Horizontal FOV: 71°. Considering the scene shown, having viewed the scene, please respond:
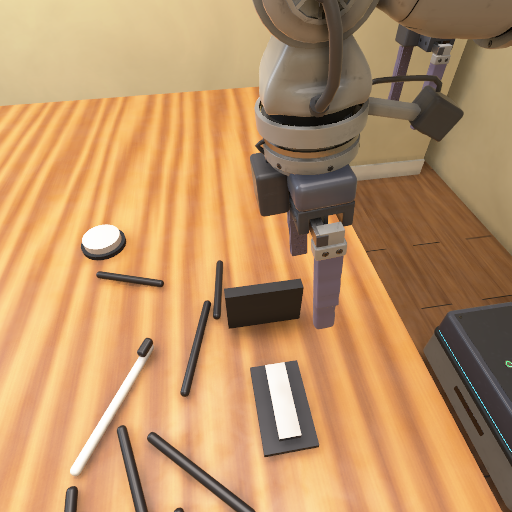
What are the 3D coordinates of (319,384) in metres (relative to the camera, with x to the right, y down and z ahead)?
(0.078, 0.157, 0.439)

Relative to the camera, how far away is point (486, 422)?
965 mm

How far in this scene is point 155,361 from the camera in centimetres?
46.2

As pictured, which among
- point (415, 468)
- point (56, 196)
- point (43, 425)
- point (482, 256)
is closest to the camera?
point (415, 468)

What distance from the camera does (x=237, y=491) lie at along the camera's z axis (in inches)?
14.29

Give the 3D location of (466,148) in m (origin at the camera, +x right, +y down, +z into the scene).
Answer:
(1.051, -0.537, 1.793)

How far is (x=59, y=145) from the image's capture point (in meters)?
0.84

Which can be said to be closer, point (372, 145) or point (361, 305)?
point (361, 305)

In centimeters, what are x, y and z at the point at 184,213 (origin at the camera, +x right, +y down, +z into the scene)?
(-13.3, -7.9, 66.7)

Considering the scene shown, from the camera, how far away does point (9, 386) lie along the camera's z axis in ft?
1.45

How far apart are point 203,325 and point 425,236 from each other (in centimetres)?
149.6

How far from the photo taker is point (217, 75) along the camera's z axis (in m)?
1.50

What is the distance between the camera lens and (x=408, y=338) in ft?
1.58

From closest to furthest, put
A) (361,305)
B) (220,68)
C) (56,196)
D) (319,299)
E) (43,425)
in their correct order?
(319,299)
(43,425)
(361,305)
(56,196)
(220,68)

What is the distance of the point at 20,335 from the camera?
0.49m

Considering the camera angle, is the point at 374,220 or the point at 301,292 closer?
the point at 301,292

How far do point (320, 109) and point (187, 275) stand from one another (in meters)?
0.42

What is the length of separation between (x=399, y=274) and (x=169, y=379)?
1.30 meters

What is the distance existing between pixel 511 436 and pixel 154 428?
923mm

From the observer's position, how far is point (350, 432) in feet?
1.31

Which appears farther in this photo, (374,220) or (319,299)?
(374,220)

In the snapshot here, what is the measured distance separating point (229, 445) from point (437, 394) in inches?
9.93

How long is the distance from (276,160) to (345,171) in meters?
0.04
